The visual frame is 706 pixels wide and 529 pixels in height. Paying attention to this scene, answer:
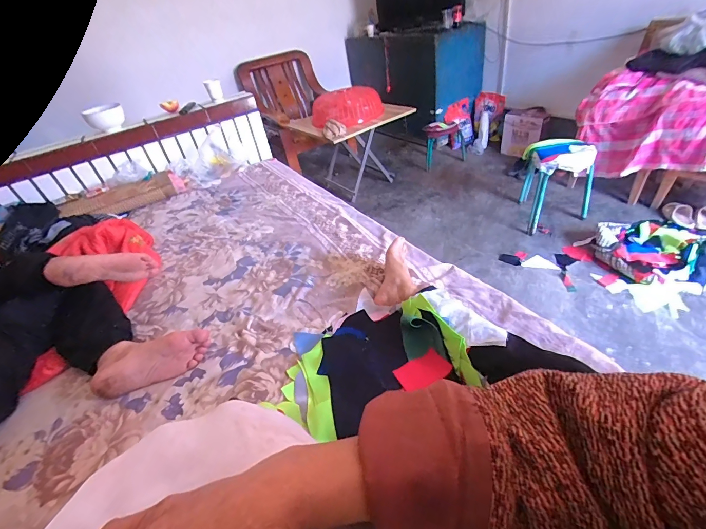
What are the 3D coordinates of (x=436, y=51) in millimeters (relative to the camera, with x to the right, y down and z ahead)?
(616, -1582, 2448)

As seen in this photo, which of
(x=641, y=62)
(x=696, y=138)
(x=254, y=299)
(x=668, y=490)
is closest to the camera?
(x=668, y=490)

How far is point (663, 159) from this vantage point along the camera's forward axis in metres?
1.56

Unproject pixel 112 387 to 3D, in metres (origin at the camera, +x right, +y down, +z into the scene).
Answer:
(-0.483, 0.245, 0.662)

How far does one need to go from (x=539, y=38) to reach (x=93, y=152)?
2324mm

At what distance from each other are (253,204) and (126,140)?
0.62 meters

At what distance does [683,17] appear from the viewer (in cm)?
174.4

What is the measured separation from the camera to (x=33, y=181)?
1253 mm

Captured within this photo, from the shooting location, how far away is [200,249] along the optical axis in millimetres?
1097

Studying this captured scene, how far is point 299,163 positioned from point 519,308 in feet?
7.57

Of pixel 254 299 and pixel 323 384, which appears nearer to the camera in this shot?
pixel 323 384

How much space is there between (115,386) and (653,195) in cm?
251.1

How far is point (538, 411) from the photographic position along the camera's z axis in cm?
24.4

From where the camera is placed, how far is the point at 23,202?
1.25 metres

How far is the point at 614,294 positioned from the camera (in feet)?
4.65

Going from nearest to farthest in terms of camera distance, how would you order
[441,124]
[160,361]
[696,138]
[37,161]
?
[160,361], [37,161], [696,138], [441,124]

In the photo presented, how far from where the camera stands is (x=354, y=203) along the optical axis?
228.7 cm

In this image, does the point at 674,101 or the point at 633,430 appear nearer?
the point at 633,430

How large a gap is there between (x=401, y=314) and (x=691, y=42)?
1978 millimetres

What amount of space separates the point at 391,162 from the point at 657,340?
81.40 inches

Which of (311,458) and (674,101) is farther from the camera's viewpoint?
(674,101)

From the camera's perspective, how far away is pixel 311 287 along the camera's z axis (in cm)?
86.9

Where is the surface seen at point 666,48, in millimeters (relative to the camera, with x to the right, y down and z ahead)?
(1471, -1015, 1557)
